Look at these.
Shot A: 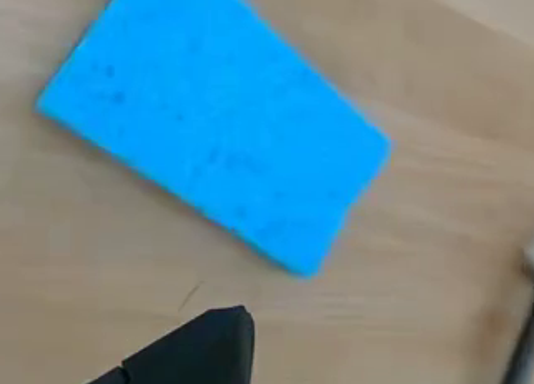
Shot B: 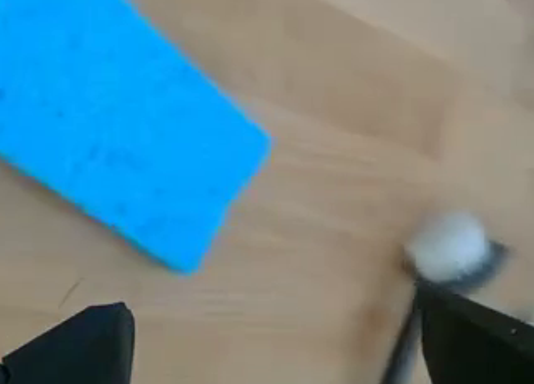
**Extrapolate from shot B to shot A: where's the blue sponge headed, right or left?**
Right

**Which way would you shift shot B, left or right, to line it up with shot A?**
Right

